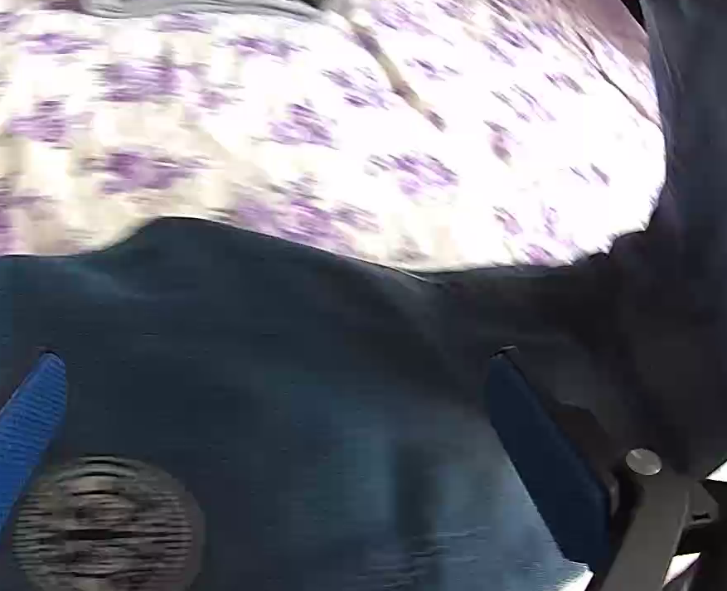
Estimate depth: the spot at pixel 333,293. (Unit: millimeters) about 177 millimeters
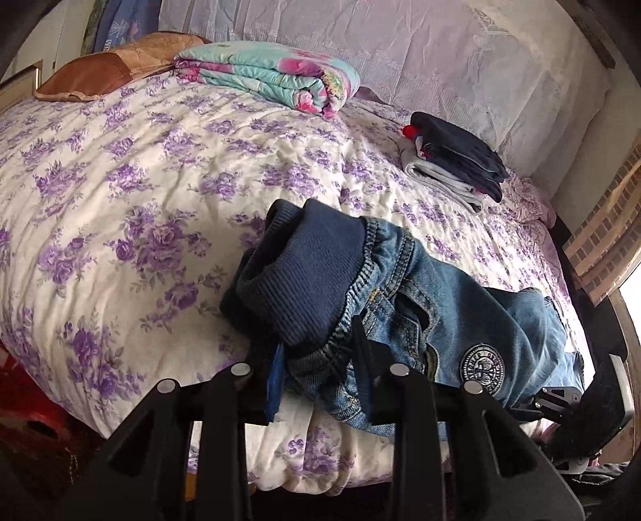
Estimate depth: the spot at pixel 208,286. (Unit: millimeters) about 144 millimeters
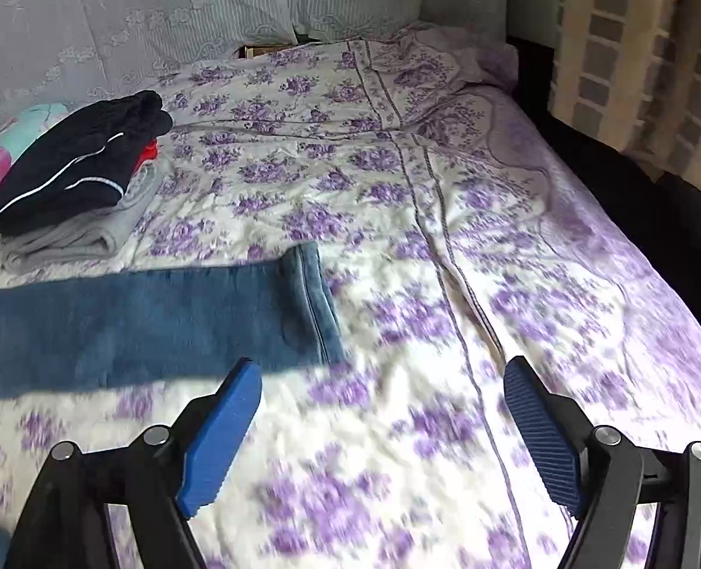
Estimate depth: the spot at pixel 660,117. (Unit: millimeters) about 300 millimeters
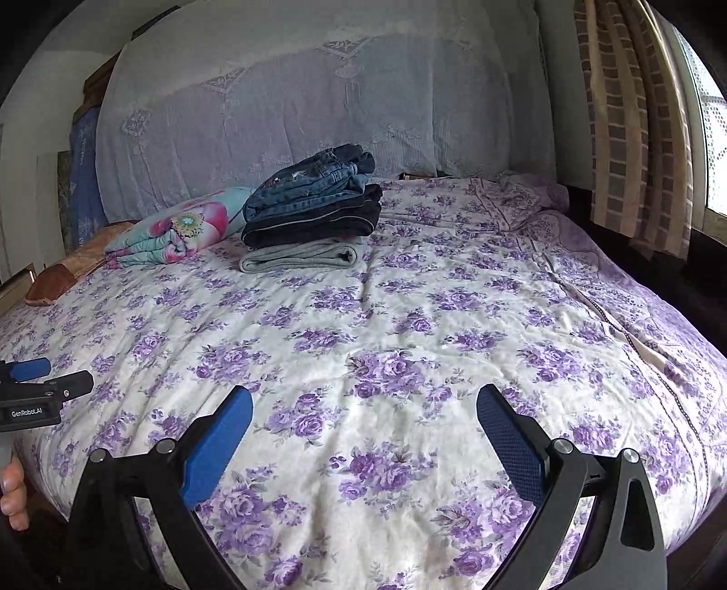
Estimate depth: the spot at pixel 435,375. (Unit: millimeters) about 233 millimeters
